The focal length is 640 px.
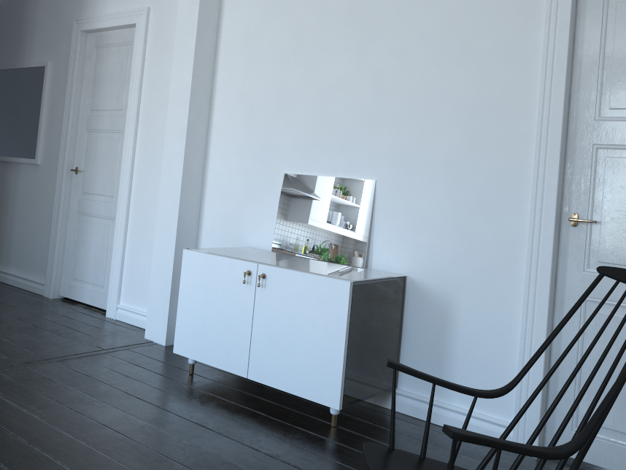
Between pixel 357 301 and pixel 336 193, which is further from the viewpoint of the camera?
pixel 357 301

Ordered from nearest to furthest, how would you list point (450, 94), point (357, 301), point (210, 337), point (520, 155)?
point (520, 155), point (450, 94), point (210, 337), point (357, 301)

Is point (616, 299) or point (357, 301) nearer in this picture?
point (616, 299)

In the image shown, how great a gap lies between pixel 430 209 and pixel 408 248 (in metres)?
0.25

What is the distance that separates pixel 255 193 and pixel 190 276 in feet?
2.49

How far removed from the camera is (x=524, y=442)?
318 cm

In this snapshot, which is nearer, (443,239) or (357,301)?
(443,239)

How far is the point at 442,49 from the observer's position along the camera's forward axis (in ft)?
11.2

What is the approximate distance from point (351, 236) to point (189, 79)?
5.40ft

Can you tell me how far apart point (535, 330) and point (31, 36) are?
532 centimetres

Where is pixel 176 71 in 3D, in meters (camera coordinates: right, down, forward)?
(-0.96, -1.15, 4.44)

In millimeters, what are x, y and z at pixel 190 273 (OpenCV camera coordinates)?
(-715, 220, 3808)

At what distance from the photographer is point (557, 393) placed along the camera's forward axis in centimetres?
316

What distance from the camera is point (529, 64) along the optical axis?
3.14 meters

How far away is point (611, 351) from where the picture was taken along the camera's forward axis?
3.01 m

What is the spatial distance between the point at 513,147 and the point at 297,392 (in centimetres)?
164

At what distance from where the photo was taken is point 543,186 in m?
3.09

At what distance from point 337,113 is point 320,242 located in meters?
0.79

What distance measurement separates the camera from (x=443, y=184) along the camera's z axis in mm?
3434

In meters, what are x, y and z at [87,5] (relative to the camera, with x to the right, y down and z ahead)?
(-1.98, -2.01, 5.46)

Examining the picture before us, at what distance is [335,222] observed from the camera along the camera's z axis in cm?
383

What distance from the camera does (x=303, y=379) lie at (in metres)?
3.30

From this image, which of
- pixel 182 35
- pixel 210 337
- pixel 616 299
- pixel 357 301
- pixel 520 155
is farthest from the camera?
pixel 357 301
